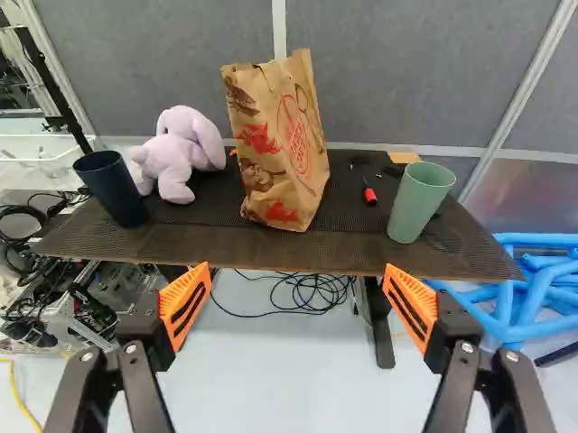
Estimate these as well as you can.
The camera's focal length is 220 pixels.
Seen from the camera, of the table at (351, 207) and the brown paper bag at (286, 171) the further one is the table.
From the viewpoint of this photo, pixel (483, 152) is 94 centimeters away.
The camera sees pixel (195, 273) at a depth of 16 centimeters.
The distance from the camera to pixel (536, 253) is 115 centimeters.
